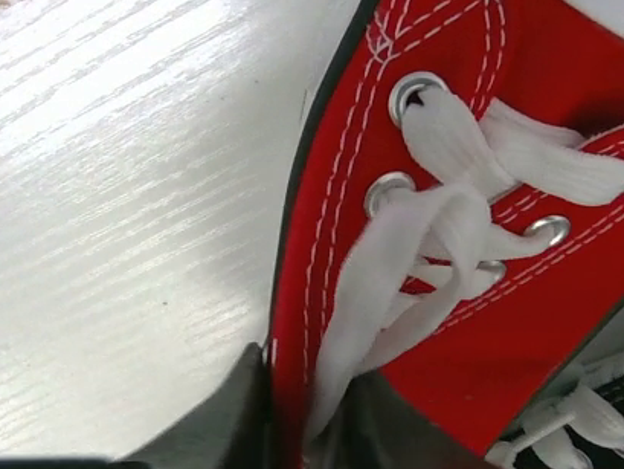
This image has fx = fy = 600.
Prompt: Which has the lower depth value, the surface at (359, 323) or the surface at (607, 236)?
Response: surface at (359, 323)

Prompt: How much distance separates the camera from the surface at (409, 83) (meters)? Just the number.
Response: 0.108

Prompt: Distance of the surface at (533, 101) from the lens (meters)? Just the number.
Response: 0.121

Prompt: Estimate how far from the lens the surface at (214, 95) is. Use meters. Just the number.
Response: 0.139

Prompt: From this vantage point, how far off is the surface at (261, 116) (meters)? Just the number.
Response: 0.141

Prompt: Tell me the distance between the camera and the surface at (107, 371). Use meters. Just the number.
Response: 0.166

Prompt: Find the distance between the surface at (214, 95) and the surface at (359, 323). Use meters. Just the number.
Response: 0.065

